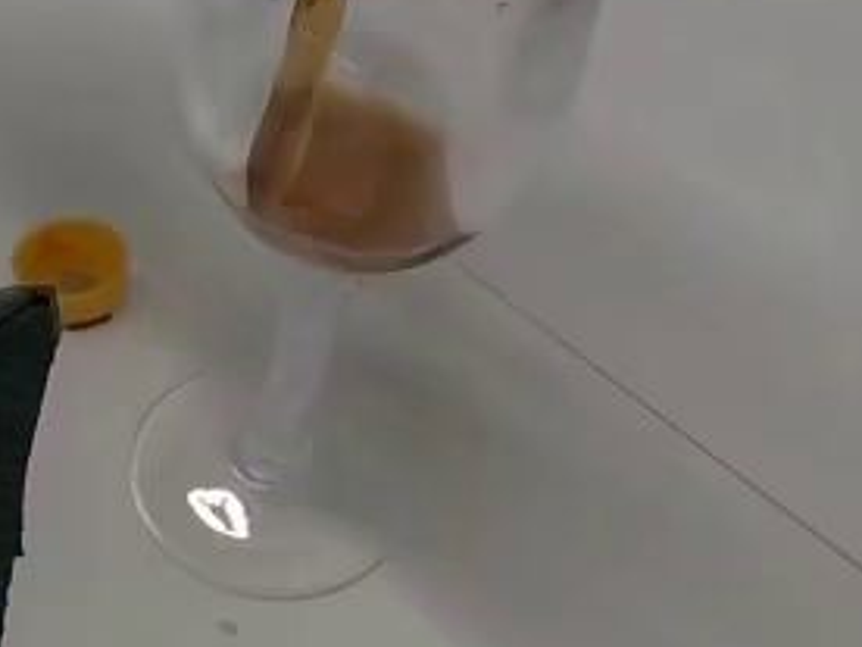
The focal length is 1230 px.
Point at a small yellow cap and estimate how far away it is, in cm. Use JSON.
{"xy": [73, 254], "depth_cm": 31.8}
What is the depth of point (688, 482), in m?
0.32
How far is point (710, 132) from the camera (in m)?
0.45
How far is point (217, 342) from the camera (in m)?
0.32
